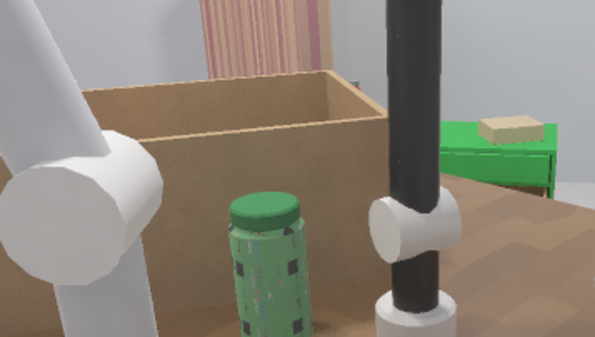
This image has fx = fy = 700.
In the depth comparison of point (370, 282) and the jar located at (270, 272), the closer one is the jar located at (270, 272).
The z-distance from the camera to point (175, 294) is 0.68 m.
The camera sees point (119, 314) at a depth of 0.44 m.
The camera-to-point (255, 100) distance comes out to 0.94 m.
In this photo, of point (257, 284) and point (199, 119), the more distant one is point (199, 119).
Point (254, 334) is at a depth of 0.58 m.
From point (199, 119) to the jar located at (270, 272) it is 0.41 m.
